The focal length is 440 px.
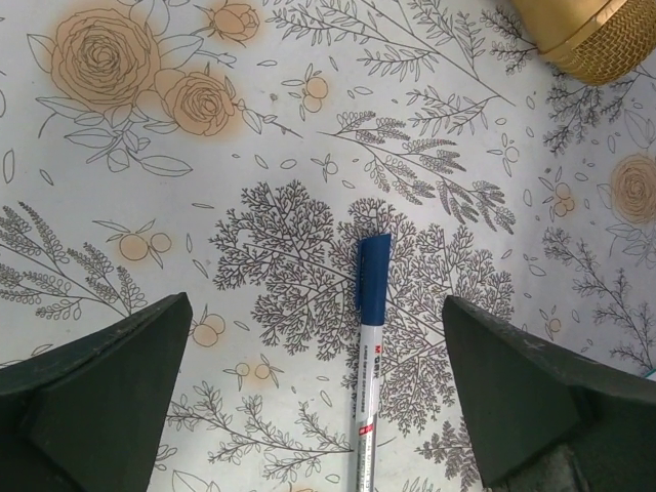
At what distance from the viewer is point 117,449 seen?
0.314 ft

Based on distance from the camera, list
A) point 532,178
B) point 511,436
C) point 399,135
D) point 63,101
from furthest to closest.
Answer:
point 532,178 > point 399,135 > point 63,101 > point 511,436

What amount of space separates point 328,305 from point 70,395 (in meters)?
0.134

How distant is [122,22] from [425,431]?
0.230 meters

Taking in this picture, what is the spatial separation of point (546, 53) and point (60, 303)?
24.5 cm

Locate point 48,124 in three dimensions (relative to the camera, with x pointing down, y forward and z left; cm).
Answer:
(-4.8, 17.2, 11.1)

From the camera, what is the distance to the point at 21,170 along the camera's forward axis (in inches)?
6.69

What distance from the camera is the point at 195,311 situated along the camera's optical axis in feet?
0.617

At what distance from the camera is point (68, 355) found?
3.56 inches

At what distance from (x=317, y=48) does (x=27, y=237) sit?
0.146m

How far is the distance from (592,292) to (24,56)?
0.293m

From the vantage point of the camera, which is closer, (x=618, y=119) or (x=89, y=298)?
(x=89, y=298)

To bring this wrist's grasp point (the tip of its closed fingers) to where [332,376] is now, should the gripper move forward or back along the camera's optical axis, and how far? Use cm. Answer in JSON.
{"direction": "forward", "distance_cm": 5.6}

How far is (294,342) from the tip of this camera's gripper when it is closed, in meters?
0.057

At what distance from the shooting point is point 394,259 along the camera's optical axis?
8.34 inches

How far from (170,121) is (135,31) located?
0.039 metres

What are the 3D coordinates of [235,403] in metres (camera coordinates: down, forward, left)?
(0.070, 0.193, 0.041)

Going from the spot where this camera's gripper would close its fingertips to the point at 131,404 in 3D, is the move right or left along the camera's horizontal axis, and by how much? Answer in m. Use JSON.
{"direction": "left", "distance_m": 0.042}

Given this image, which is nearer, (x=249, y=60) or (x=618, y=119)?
(x=249, y=60)

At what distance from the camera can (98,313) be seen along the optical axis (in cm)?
17.8

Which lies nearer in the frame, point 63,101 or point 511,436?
point 511,436

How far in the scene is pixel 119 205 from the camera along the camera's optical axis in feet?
0.589

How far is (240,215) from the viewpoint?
192 millimetres

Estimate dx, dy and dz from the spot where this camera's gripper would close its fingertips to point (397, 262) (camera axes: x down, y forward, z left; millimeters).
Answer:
(-12, 63, -38)

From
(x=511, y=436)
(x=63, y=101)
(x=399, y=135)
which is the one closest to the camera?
(x=511, y=436)

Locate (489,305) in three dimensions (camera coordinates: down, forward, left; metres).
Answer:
(0.031, 0.226, -0.083)

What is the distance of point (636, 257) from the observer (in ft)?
0.825
